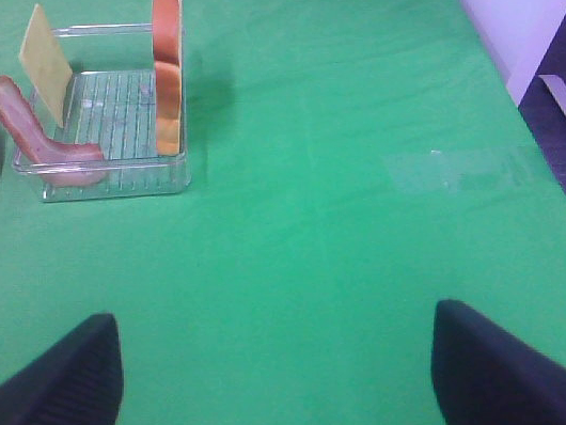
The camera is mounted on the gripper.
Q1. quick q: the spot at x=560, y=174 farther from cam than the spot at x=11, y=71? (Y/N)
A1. Y

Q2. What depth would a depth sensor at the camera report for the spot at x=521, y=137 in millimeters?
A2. 514 mm

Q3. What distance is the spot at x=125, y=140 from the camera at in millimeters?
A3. 490 mm

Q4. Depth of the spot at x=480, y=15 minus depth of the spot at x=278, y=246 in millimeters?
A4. 244 mm

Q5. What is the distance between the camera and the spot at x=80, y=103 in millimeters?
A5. 520 mm

